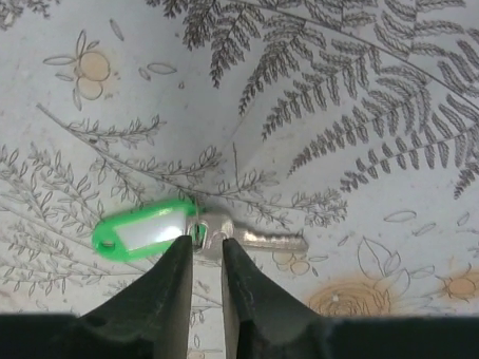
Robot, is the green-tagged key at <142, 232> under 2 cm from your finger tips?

No.

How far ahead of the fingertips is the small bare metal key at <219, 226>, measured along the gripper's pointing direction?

Still 1.6 cm.

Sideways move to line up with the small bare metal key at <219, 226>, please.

Maybe 0.5 cm to the right.

